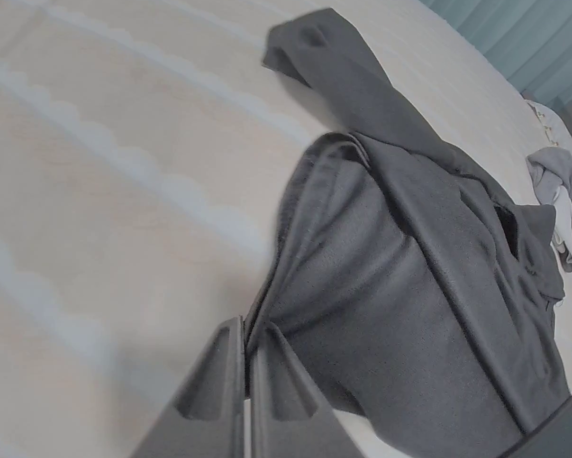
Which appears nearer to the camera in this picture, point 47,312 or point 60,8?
point 47,312

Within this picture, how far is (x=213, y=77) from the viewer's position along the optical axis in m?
0.14

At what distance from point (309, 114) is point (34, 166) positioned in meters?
0.16

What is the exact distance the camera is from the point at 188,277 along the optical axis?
97 mm

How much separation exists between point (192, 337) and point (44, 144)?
11.9cm

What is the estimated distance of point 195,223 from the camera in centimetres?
10.5

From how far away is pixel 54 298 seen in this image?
7.1 cm

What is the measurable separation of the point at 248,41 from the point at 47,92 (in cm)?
15.3

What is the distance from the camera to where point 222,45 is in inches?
5.88

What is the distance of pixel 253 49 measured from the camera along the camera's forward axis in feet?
0.53

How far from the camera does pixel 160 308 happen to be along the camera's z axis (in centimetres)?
8.9

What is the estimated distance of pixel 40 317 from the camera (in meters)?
0.07

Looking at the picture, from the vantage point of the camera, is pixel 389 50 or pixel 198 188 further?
pixel 389 50

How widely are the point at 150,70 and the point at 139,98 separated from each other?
27 mm

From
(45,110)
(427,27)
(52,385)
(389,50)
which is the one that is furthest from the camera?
(427,27)

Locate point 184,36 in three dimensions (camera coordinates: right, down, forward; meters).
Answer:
(-0.072, -0.144, 0.139)

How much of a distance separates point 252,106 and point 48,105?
0.12 meters

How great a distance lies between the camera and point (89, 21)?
0.11 m

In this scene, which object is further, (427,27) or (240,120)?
(427,27)

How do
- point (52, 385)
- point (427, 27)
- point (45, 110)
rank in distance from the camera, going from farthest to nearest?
point (427, 27)
point (45, 110)
point (52, 385)

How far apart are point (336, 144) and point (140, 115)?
0.371 ft

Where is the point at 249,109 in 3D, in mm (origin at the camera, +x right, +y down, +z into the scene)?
(-21, -72, 137)

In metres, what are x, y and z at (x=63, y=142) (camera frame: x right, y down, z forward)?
(-0.110, -0.041, 0.087)
